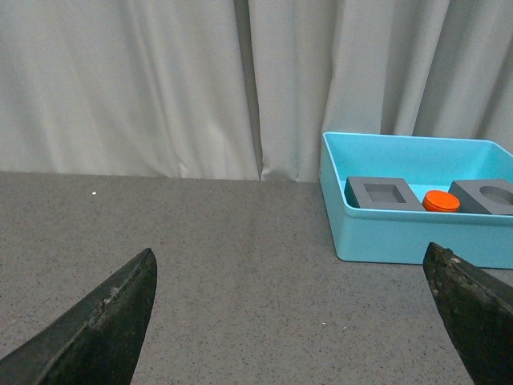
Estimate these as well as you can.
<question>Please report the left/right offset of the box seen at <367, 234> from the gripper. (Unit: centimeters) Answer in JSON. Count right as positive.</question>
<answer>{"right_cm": 14.0}</answer>
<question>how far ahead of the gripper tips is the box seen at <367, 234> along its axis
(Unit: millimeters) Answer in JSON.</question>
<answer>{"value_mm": 268}</answer>
